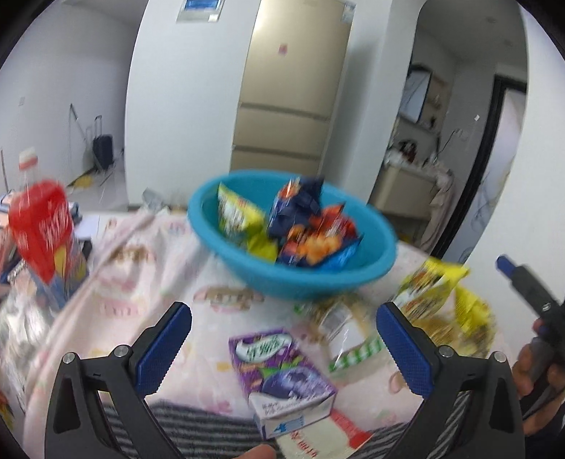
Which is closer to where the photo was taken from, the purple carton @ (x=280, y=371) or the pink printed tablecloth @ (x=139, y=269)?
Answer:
The purple carton
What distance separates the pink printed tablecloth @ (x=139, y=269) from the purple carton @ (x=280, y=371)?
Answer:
~24.9 cm
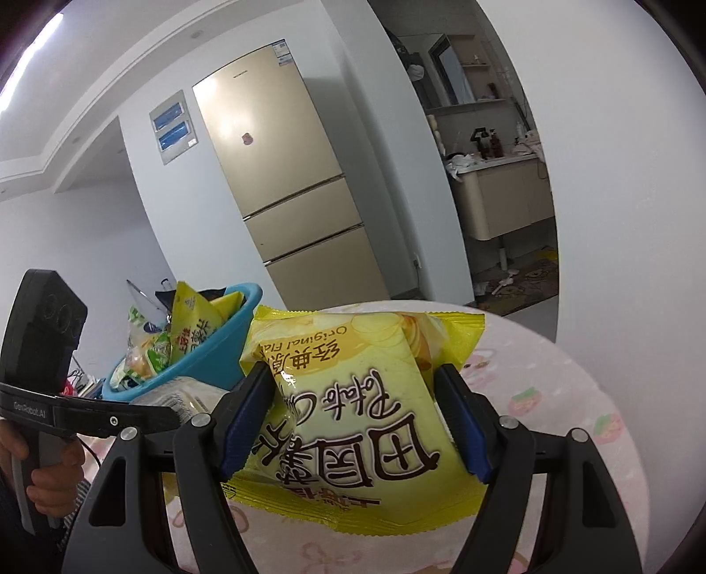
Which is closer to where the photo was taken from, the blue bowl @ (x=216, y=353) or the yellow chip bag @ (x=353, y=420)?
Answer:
The yellow chip bag
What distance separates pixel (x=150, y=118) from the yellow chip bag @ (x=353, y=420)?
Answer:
~233.4 cm
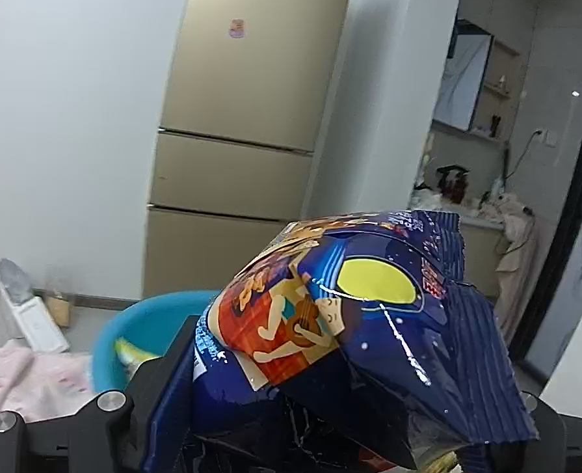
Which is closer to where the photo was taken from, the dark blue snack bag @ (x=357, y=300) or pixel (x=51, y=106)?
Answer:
The dark blue snack bag @ (x=357, y=300)
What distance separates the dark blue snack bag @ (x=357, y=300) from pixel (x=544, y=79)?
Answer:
~250.8 cm
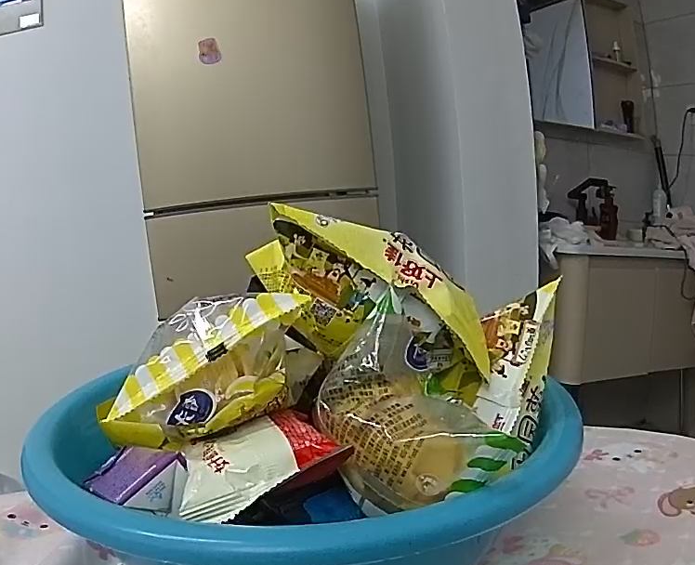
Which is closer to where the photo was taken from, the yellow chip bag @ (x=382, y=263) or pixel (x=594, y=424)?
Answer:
The yellow chip bag @ (x=382, y=263)
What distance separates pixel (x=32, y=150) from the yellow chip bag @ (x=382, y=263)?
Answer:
~159.6 cm
